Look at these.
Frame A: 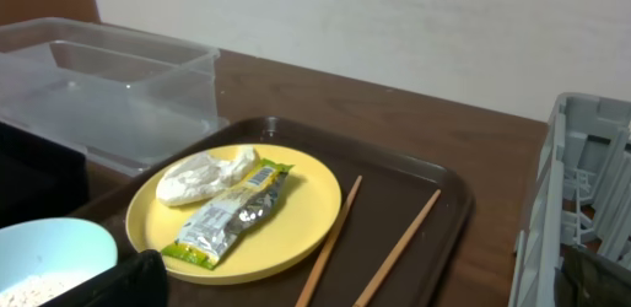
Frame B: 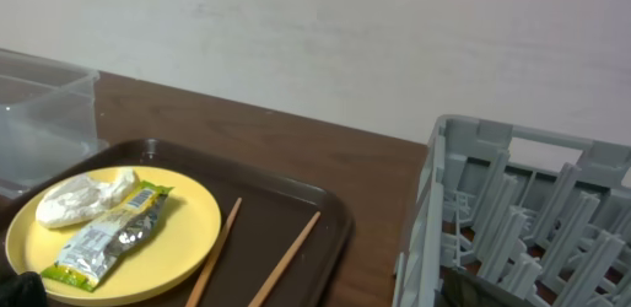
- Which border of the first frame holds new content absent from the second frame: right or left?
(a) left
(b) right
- a
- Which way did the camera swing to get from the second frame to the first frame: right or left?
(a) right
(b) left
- b
